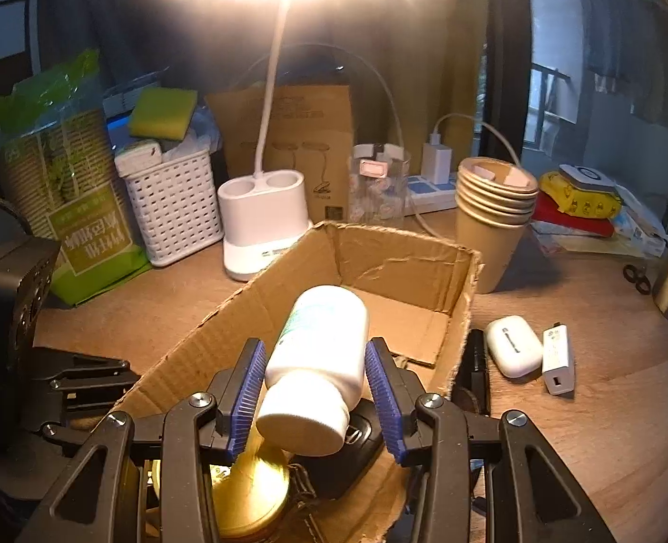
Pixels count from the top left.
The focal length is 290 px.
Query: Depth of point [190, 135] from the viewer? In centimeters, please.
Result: about 26.8 cm
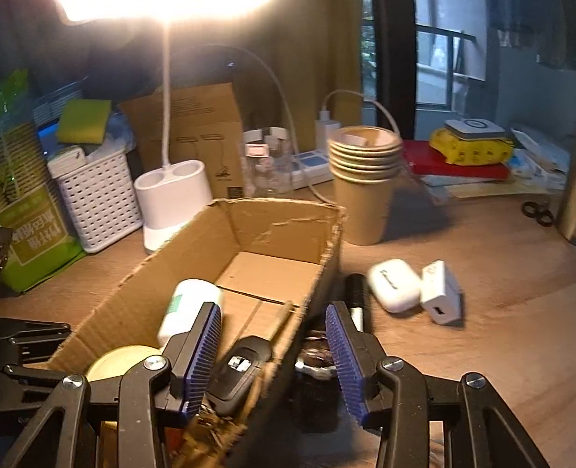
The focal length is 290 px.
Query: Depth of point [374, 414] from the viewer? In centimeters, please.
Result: about 6.5 cm
